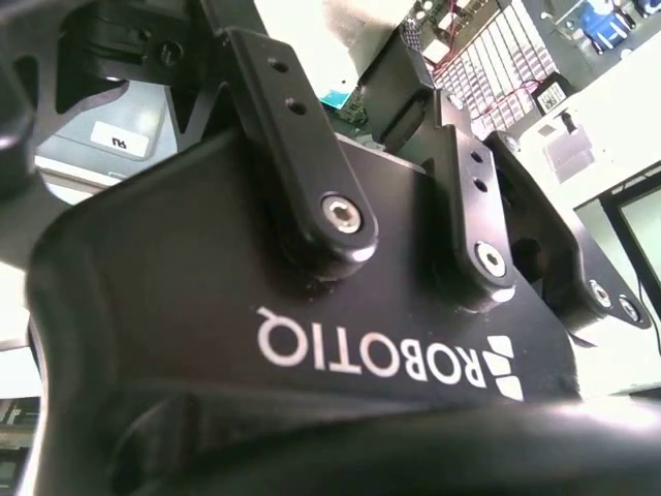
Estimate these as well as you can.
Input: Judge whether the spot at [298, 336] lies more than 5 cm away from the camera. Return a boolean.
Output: true
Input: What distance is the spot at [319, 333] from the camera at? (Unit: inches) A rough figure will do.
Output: 3 in, roughly.
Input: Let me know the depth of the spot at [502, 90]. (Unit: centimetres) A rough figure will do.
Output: It's roughly 24 cm from the lens.
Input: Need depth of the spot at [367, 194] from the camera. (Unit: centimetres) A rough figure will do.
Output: About 9 cm from the camera.
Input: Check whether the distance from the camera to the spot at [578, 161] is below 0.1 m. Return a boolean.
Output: false
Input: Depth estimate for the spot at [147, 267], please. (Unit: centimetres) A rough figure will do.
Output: 6 cm or so.
